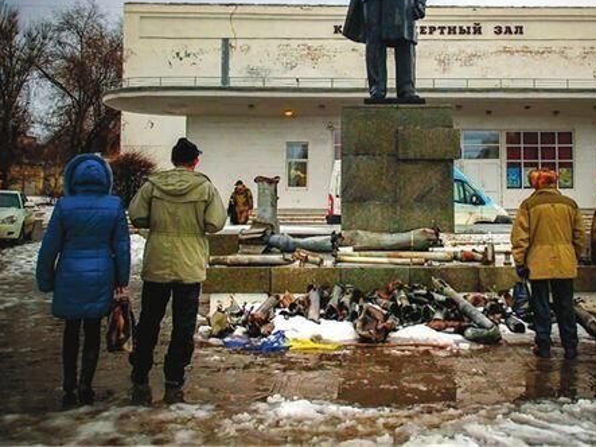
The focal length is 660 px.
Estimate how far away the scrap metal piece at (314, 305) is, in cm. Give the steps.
Edges: (313, 284), (313, 321)
True span ≈ 35.3 cm
Apparent span = 321 − 284 = 37 px
Depth = focal length × true span / apparent span = 660 × 35.3 / 37 = 629.7 cm
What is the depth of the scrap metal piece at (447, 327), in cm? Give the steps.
Edges: (427, 323), (466, 327)
True span ≈ 35.8 cm
Apparent span = √((466 − 427)² + (327 − 323)²) = 39 px
Depth = focal length × true span / apparent span = 660 × 35.8 / 39 = 605.8 cm
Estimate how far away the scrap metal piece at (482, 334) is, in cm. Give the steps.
Edges: (463, 335), (501, 335)
True span ≈ 33.8 cm
Apparent span = 501 − 463 = 38 px
Depth = focal length × true span / apparent span = 660 × 33.8 / 38 = 587.1 cm
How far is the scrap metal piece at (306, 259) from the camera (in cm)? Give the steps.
Edges: (293, 256), (324, 260)
True span ≈ 33.8 cm
Apparent span = √((324 − 293)² + (260 − 256)²) = 31 px
Depth = focal length × true span / apparent span = 660 × 33.8 / 31 = 719.6 cm
